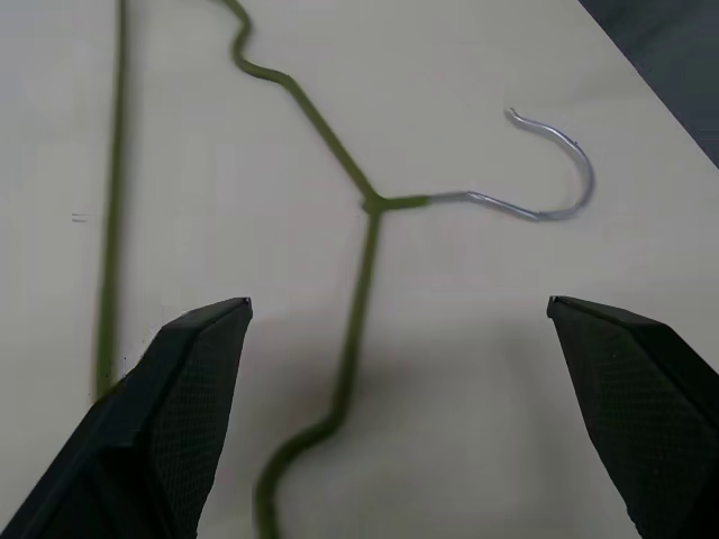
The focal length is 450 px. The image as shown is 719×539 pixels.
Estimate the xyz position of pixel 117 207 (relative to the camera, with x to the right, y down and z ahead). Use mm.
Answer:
(-77, -22, 144)

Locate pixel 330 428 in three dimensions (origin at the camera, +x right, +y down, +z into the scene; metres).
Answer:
(-0.006, 0.039, 0.112)

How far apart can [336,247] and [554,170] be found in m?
0.092

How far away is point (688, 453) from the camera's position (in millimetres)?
61

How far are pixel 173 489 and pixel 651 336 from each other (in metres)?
0.077

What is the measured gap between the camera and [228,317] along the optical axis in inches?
3.41

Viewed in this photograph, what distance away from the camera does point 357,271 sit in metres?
0.139

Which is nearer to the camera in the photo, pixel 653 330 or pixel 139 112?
pixel 653 330

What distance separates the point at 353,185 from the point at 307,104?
44mm

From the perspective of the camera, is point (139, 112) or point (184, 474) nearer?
point (184, 474)

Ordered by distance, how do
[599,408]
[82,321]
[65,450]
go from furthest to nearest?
[82,321] → [599,408] → [65,450]

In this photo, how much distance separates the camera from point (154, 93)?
170mm

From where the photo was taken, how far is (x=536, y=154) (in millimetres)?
172

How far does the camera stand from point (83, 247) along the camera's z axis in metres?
0.135

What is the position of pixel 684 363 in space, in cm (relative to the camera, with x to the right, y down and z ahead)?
(5.0, 1.3, 6.6)

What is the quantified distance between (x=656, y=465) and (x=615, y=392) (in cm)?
1.3

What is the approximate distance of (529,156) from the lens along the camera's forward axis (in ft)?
0.562

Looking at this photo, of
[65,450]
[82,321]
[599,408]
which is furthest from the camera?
[82,321]

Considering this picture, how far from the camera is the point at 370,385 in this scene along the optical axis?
0.120 meters

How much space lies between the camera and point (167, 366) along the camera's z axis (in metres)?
0.066

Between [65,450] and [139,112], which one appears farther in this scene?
[139,112]

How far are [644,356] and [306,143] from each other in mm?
130

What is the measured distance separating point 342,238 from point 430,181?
41 mm
